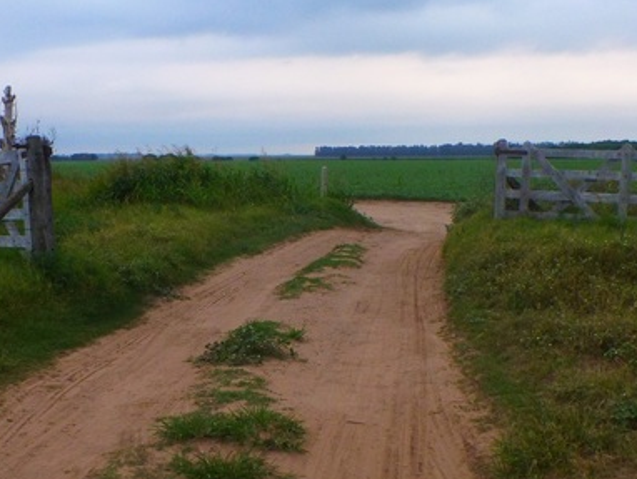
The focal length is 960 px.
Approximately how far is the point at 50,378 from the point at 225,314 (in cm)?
335

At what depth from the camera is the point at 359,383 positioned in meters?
8.43

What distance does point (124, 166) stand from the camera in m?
22.6

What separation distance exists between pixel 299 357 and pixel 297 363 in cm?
18

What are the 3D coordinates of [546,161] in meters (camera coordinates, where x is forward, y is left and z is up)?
(16.24, -3.71, 1.26)

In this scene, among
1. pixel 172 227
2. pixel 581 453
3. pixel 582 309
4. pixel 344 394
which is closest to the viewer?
pixel 581 453

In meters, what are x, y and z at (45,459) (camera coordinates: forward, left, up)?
(6.24, 1.82, -1.47)

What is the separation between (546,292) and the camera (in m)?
10.2

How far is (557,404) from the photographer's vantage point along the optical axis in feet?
23.6

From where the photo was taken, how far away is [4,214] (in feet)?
36.6

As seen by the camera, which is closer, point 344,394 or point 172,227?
point 344,394

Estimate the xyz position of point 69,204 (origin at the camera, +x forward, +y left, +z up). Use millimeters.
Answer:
(20710, 5422, 760)

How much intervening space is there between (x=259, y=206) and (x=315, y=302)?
11380 mm

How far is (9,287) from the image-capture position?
10.1m

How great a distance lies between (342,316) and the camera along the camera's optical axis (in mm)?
11499

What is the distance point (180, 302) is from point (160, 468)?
6347 mm

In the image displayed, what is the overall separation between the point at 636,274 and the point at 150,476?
657 cm

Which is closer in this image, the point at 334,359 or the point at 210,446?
the point at 210,446

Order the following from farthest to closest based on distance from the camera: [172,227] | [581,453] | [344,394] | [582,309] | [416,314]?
[172,227] > [416,314] > [582,309] > [344,394] > [581,453]

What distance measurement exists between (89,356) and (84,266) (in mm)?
2553

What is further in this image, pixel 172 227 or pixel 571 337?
pixel 172 227

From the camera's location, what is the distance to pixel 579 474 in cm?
592

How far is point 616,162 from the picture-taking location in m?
16.0
